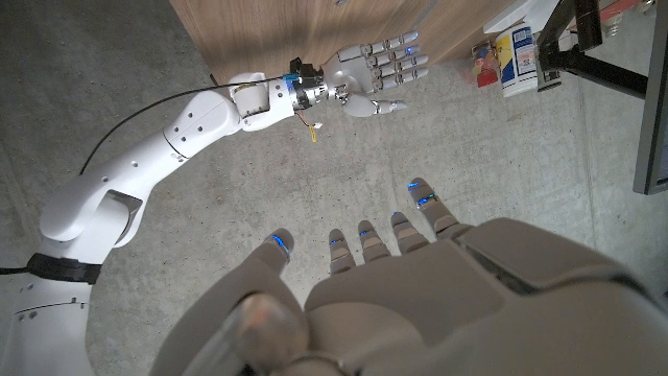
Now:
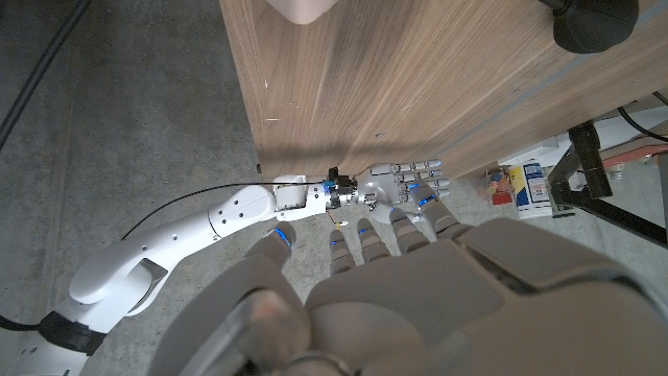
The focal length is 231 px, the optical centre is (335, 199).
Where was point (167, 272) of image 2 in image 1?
[142, 201]
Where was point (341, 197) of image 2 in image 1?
[309, 93]
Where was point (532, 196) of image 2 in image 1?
[519, 68]
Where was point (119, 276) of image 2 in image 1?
[88, 210]
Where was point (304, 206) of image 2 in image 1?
[268, 109]
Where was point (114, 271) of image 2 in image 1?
[80, 206]
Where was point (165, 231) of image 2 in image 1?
[121, 160]
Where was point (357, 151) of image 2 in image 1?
[320, 34]
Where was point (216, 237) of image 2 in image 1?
[181, 158]
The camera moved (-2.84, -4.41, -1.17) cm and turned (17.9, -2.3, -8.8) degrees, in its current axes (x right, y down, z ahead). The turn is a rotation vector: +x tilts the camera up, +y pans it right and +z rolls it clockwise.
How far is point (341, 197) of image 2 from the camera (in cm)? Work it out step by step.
Same point in image 1: (309, 93)
Lens distortion: small, but non-square pixels can throw off triangulation
Estimated depth ≈ 50.3 cm
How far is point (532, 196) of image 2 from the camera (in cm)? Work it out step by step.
Same point in image 1: (519, 68)
Lens distortion: small, but non-square pixels can throw off triangulation
Estimated depth ≈ 89.8 cm
